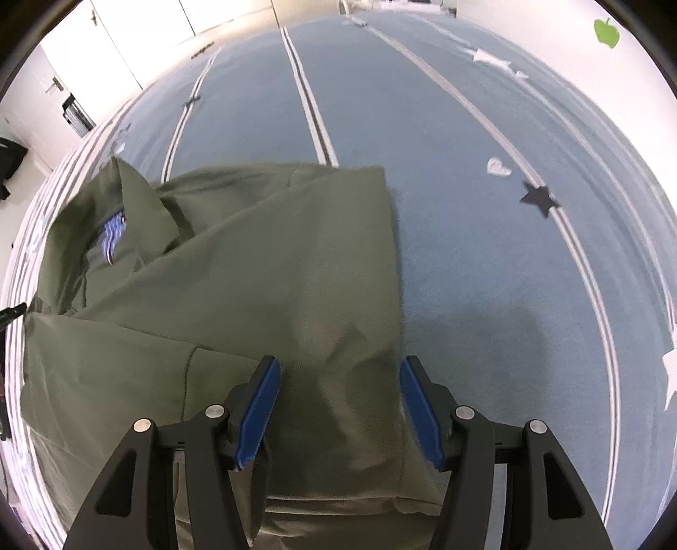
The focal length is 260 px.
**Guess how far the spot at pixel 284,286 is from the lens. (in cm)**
14.6 cm.

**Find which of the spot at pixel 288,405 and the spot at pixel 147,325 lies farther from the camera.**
The spot at pixel 147,325.

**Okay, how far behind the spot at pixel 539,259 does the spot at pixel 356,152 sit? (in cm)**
5.4 cm.

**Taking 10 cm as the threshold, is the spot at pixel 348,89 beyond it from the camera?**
Yes.

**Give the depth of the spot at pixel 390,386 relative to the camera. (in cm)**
12.0 cm.

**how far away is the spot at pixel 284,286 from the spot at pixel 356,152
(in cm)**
13.8 cm.

